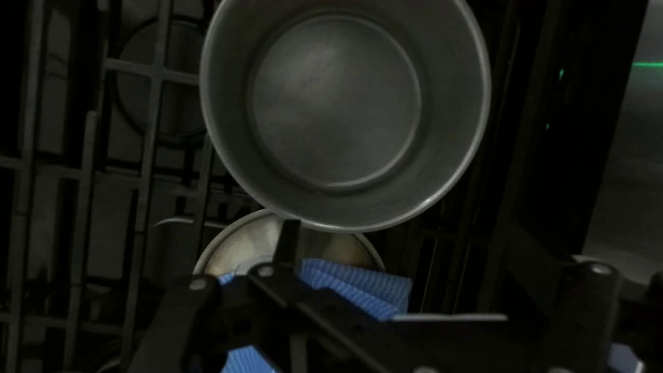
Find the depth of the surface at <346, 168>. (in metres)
0.336

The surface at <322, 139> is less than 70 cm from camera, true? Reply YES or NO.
YES

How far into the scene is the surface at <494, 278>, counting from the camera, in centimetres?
36.0

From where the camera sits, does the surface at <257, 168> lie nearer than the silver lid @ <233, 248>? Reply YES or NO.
YES

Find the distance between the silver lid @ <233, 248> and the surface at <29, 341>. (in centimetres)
22.3

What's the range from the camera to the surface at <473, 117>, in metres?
0.261

